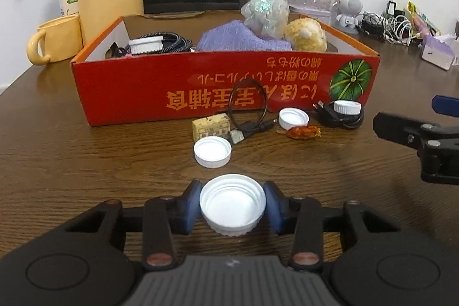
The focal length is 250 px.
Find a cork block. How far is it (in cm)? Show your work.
Pixel: (211, 126)
Edges: (191, 130), (230, 123)
Apparent size = √((230 - 191)² + (130 - 123)²) = 40 px
Physical size ≈ 3.3 cm
Depth = focal length · physical size / apparent size = 250 · 3.3 / 40 = 20.6 cm
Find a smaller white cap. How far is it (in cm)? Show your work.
Pixel: (212, 152)
Edges: (194, 152), (231, 152)
Apparent size = 231 - 194 = 37 px
Physical size ≈ 3.0 cm
Depth = focal length · physical size / apparent size = 250 · 3.0 / 37 = 20.3 cm
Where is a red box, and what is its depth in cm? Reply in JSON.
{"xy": [222, 88], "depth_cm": 23.4}
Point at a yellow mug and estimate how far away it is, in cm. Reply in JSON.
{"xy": [56, 39], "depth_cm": 37.2}
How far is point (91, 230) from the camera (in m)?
0.078
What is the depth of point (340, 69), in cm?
24.7
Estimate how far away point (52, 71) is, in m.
0.357
